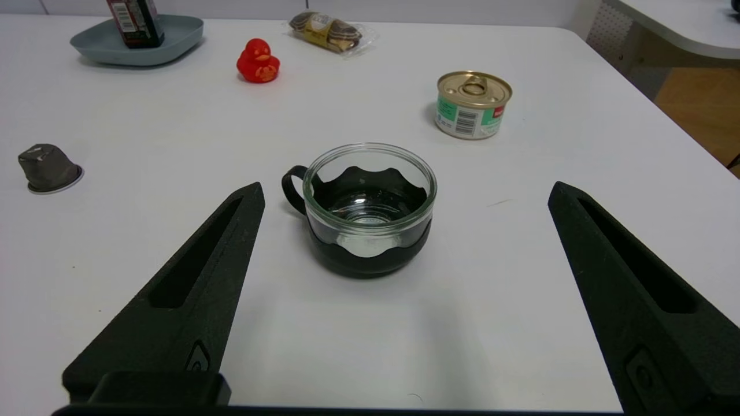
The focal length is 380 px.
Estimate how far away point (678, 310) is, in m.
0.07
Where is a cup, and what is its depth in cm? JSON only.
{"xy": [366, 204], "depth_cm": 25.6}
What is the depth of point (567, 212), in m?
0.10
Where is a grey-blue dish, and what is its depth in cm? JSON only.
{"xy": [96, 42], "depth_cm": 46.5}
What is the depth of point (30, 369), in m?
0.18
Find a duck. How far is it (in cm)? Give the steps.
Pixel: (258, 65)
Edges: (241, 74), (270, 53)
Apparent span = √((270 - 241)² + (74 - 53)²) = 36 px
Real span ≈ 4.1 cm
Depth = focal length × real span / apparent span = 380 × 4.1 / 36 = 43.3 cm
